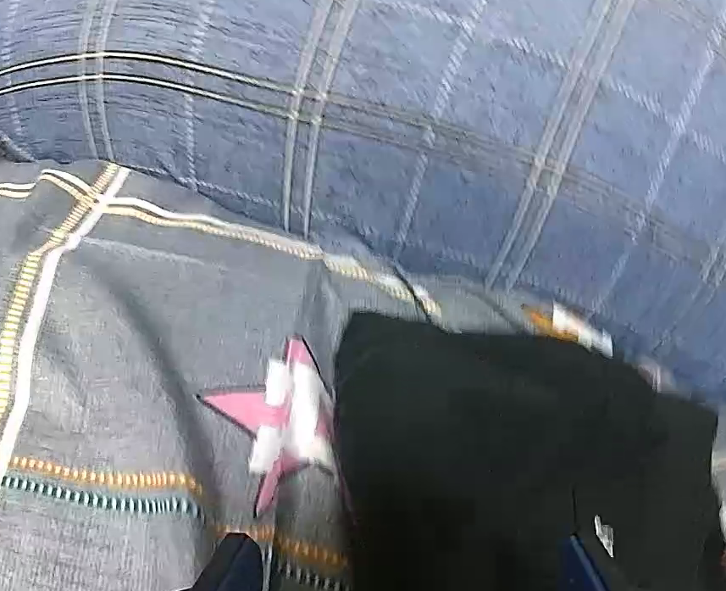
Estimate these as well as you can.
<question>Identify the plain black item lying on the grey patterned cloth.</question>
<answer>A piece of black fabric, possibly a garment</answer>
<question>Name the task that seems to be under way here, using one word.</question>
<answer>Folding</answer>
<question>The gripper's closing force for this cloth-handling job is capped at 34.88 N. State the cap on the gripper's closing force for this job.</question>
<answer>The gripper's closing force is capped at 34.88 N.</answer>
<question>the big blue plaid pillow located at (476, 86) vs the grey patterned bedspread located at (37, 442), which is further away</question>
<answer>the big blue plaid pillow</answer>
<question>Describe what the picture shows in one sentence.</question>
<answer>A piece of black fabric lies on a grey cloth decorated with stitched-looking lines and a pink and white star, next to blue plaid fabric, with dark gripper tips at the bottom edge.</answer>
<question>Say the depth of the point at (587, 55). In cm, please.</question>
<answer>29.5 centimetres</answer>
